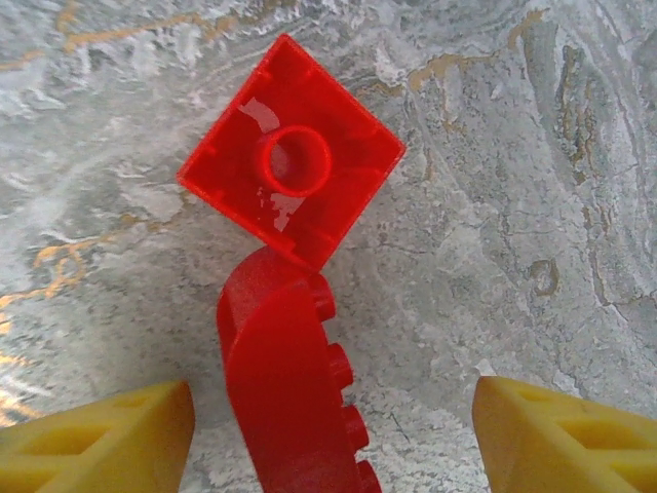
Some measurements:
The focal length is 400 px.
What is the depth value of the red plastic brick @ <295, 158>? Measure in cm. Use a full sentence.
The distance between the camera and the red plastic brick @ <295, 158> comes out to 8.5 cm.
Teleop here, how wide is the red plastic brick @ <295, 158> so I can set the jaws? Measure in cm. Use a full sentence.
From the image, the width of the red plastic brick @ <295, 158> is estimated at 3.1 cm.
